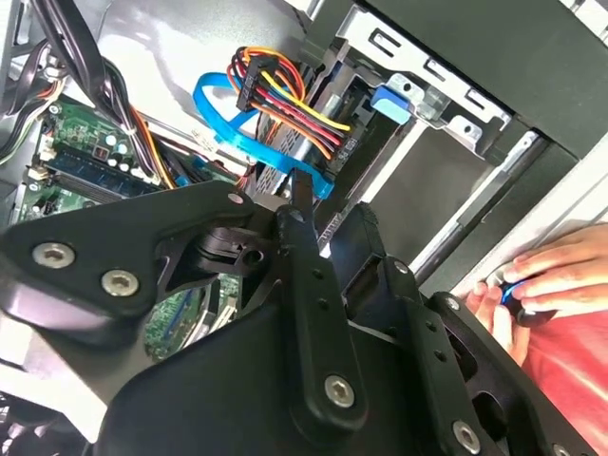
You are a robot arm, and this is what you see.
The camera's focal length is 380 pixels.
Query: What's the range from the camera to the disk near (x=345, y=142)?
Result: Estimated at 16.4 centimetres.
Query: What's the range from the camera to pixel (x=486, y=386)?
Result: Estimated at 10.2 centimetres.
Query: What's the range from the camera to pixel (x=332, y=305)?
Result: Estimated at 8.5 centimetres.
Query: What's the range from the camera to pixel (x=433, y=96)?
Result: Estimated at 16.1 centimetres.
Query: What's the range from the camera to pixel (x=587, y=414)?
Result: Estimated at 50.5 centimetres.
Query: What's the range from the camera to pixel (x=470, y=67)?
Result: Estimated at 13.8 centimetres.
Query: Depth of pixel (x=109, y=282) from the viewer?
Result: Maybe 6.9 centimetres.
